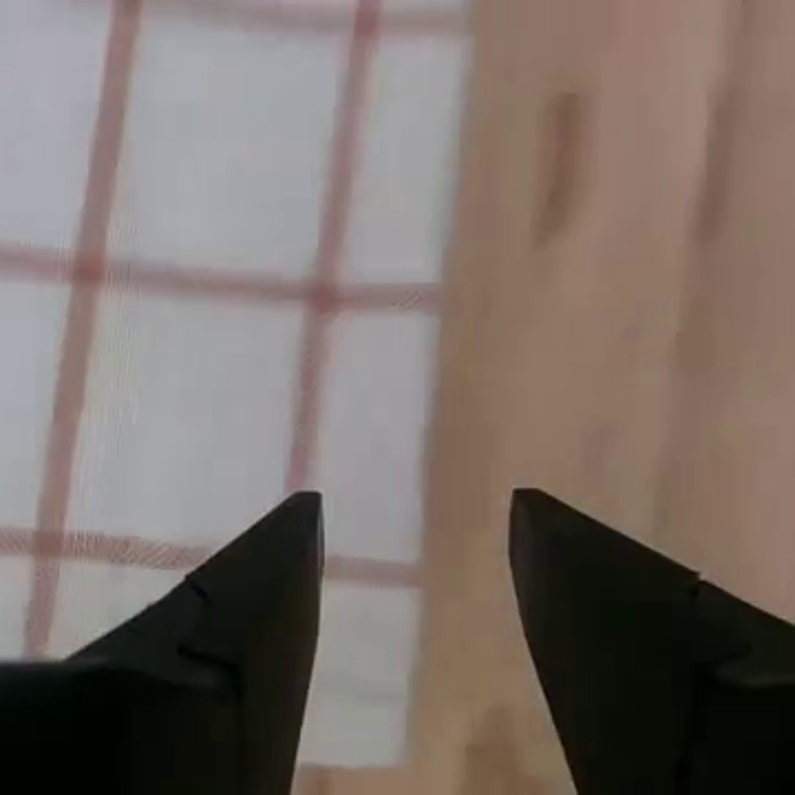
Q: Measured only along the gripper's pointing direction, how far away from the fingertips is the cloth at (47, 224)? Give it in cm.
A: Approximately 7.3 cm
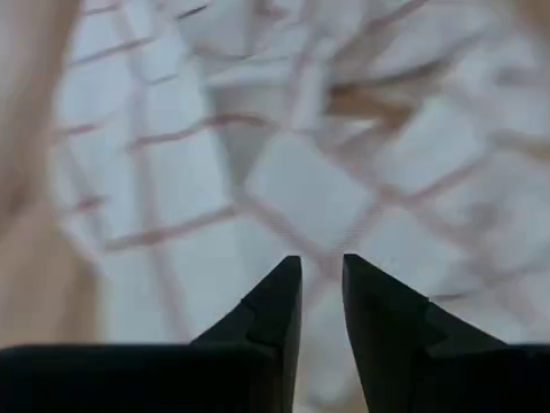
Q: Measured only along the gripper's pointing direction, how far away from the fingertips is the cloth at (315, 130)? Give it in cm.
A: Approximately 15.4 cm
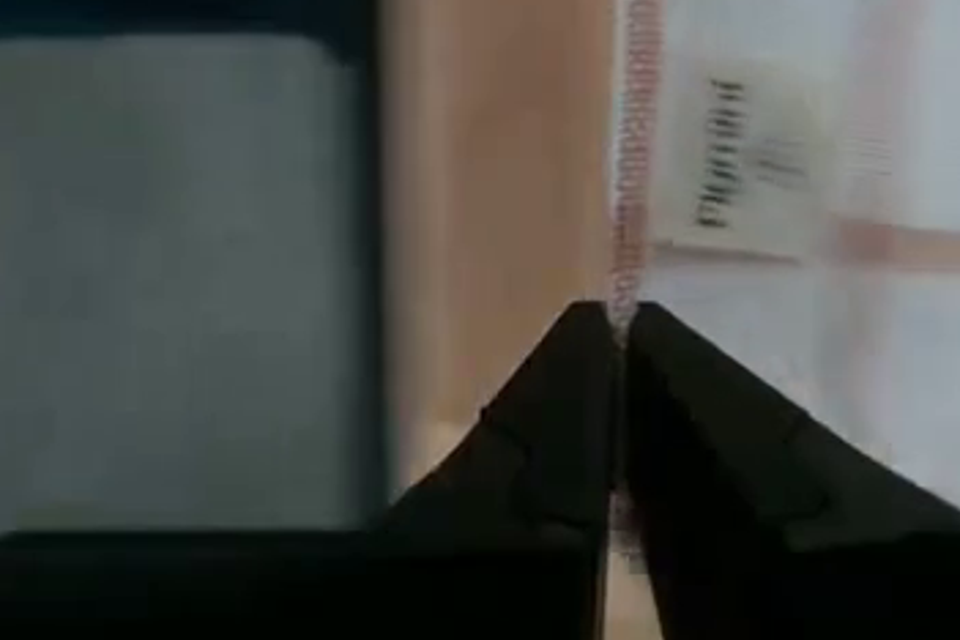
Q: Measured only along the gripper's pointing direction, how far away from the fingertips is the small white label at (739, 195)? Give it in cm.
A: Approximately 7.0 cm
